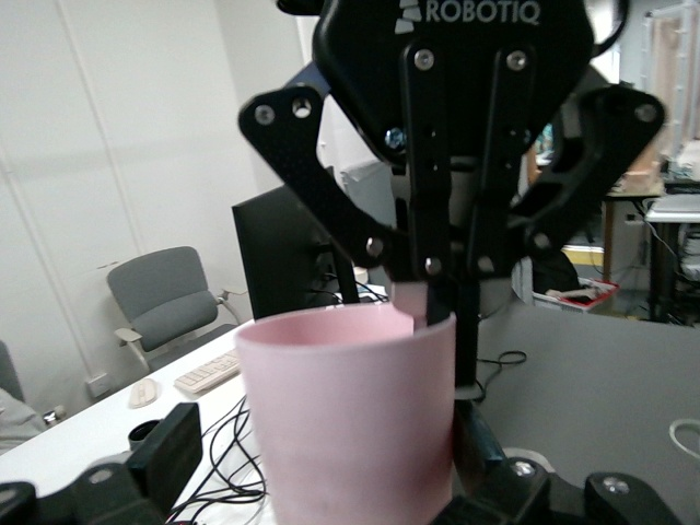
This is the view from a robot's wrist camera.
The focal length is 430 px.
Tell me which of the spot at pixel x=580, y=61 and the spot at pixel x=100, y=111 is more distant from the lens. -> spot at pixel x=100, y=111
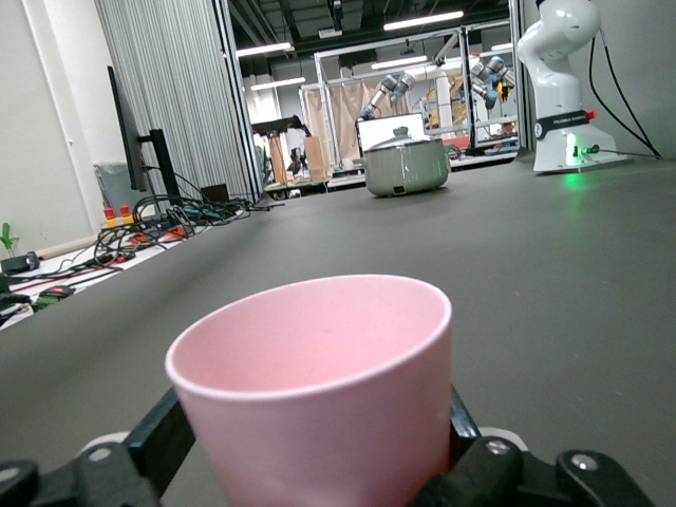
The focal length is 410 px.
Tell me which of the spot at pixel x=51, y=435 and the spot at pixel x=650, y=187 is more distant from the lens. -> spot at pixel x=650, y=187
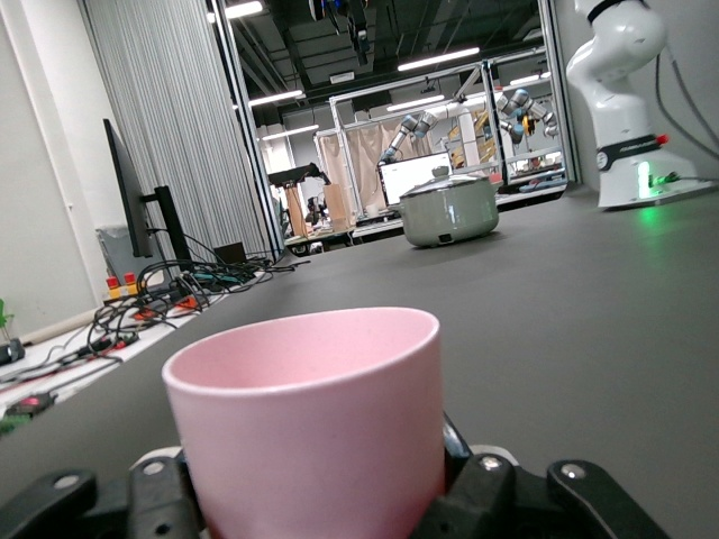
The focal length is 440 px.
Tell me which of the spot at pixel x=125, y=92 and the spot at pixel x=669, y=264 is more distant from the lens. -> spot at pixel x=125, y=92
